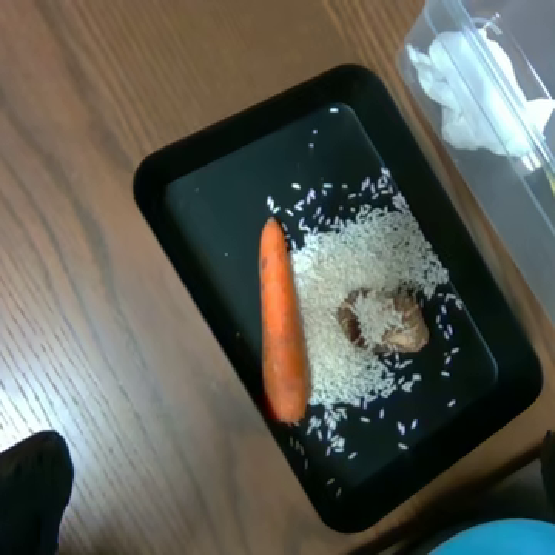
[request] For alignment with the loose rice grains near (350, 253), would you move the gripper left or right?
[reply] Right
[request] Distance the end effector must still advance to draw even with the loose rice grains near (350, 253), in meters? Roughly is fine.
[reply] About 0.27m
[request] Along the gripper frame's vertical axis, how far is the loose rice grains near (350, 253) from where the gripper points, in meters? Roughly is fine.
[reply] Down: 0.07m
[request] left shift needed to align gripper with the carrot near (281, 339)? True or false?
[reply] True
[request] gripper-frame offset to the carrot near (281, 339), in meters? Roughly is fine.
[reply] Left: 0.02m / down: 0.11m / forward: 0.20m
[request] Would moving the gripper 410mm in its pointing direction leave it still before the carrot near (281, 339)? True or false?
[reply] False
